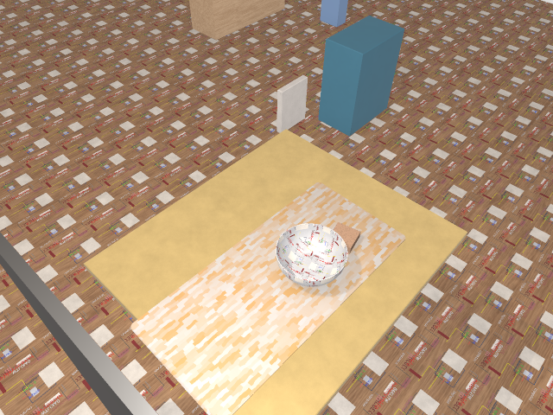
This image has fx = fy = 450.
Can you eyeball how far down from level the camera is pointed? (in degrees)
47°
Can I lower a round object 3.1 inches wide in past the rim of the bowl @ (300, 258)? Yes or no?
yes
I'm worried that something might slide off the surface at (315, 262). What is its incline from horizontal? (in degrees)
0°
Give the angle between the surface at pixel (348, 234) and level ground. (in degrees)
0°
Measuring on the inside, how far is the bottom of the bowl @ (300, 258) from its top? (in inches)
2.7 inches
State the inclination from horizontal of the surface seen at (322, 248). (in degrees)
42°
